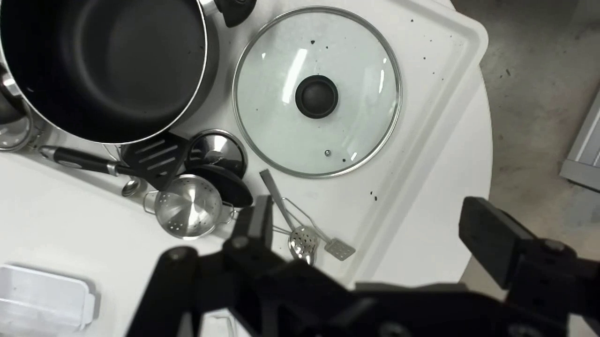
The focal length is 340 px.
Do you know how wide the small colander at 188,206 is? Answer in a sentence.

To grasp the small colander at 188,206, the gripper must open about 10.1 centimetres.

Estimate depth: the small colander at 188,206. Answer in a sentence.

The small colander at 188,206 has a depth from the camera of 50.3 centimetres.

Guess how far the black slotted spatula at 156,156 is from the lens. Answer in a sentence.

From the viewpoint of this photo, the black slotted spatula at 156,156 is 50.4 centimetres away.

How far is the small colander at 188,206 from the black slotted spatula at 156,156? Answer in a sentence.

A straight line from the small colander at 188,206 to the black slotted spatula at 156,156 would be 8.7 centimetres long.

